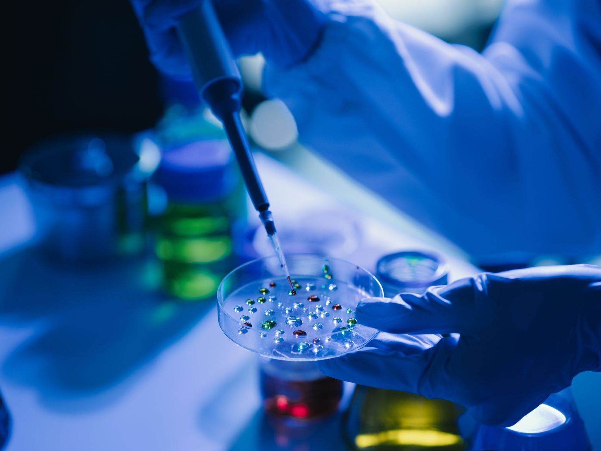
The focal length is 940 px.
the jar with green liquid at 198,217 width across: 2.3 in
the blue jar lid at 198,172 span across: 2.1 in
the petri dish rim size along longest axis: 3.3 in
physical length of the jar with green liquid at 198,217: 4.4 in
